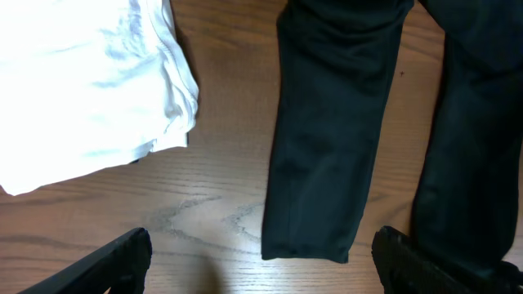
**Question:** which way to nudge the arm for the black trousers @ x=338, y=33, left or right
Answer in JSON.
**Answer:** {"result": "right"}

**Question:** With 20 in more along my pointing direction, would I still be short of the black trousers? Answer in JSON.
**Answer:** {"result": false}

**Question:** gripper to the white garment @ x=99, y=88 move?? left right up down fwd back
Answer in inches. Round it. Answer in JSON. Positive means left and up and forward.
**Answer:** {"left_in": 6, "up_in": 1, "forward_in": 7}

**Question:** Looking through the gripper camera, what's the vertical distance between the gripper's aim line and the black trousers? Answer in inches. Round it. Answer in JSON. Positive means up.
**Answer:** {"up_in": 2}

